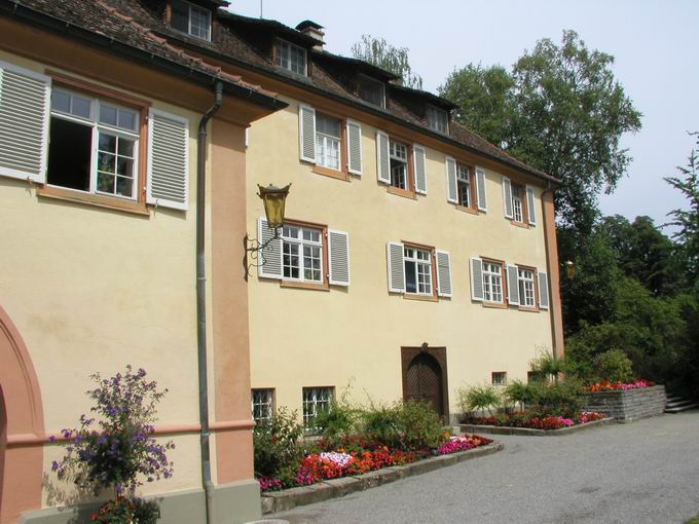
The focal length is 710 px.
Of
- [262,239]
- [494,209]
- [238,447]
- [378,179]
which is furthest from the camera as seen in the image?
[494,209]

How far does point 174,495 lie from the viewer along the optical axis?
8.32 metres

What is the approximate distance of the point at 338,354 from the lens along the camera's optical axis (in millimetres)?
15172

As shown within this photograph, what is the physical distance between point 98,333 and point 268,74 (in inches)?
320

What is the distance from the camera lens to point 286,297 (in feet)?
46.2

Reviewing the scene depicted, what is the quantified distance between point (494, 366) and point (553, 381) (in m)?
2.60

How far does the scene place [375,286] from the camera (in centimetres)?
1641

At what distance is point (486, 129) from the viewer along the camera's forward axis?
33.1 metres

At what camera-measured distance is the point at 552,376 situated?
22.0 meters

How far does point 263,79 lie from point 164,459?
9.09 m

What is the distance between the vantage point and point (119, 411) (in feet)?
25.0

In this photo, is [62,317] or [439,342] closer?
[62,317]

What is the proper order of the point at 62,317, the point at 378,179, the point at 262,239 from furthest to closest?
the point at 378,179
the point at 262,239
the point at 62,317

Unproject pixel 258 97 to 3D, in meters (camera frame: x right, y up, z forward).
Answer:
(-1.28, 2.32, 9.92)

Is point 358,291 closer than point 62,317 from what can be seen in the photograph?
No

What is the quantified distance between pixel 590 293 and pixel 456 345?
15.6 metres

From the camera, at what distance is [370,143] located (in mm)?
17156

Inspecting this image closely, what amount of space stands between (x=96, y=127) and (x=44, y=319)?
94.2 inches

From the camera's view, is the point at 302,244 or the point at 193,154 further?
the point at 302,244

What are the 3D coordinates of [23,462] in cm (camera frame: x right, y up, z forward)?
(-329, -202, 711)

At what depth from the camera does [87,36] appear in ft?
26.6

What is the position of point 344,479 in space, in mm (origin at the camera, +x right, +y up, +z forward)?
(-73, -3430, 11133)

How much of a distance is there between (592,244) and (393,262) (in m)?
18.7
